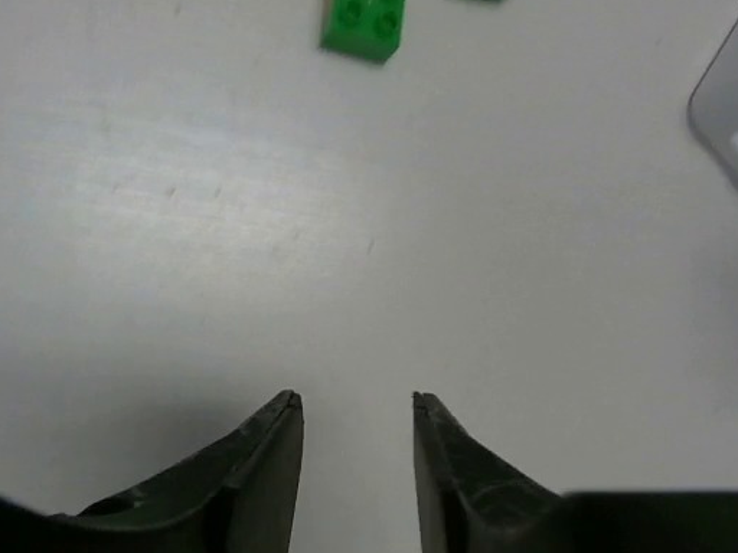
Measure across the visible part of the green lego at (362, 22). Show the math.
Physical span: about 3.3 cm
Endpoints: (325, 18), (401, 27)
Span in the image = sqrt((401 - 325)^2 + (27 - 18)^2) = 77 px
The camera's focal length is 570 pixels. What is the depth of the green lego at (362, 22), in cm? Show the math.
Depth = focal length * physical span / span in the image = 570 * 3.3 / 77 = 24.4 cm
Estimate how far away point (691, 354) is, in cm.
34.4
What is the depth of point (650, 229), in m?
0.325
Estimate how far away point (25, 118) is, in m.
0.213
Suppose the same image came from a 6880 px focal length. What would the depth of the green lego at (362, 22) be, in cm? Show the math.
Depth = focal length * physical span / span in the image = 6880 * 3.3 / 77 = 294.9 cm
